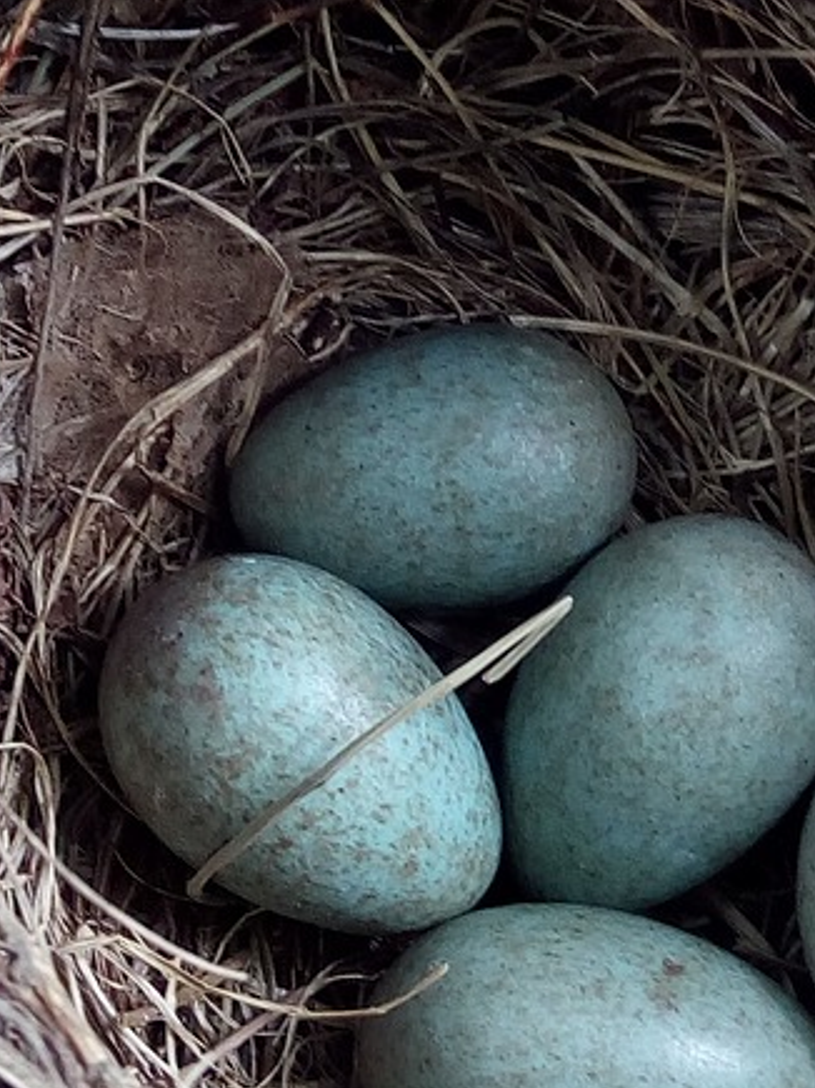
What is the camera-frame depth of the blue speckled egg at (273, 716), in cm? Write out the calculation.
Opposite edges: (102, 743), (481, 743)
Actual size across the line of sight: about 2.5 cm
Apparent size = 481 - 102 = 379 px
Focal length: about 2480 px
Depth = focal length * actual size / apparent size = 2480 * 2.5 / 379 = 16.4 cm
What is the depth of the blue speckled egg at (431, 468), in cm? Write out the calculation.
Opposite edges: (229, 471), (636, 471)
Actual size across the line of sight: about 2.9 cm
Apparent size = 636 - 229 = 407 px
Depth = focal length * actual size / apparent size = 2480 * 2.9 / 407 = 17.7 cm
